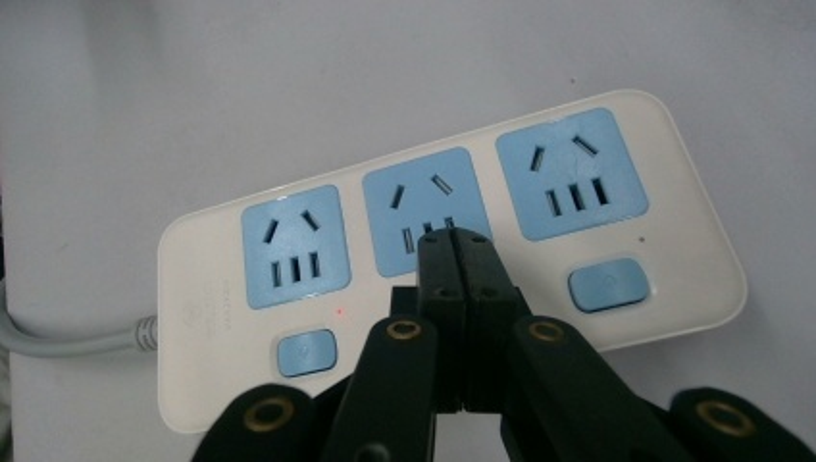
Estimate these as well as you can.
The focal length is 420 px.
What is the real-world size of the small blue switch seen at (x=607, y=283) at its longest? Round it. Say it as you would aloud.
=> two centimetres
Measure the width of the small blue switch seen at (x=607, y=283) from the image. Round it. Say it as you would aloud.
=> one centimetre
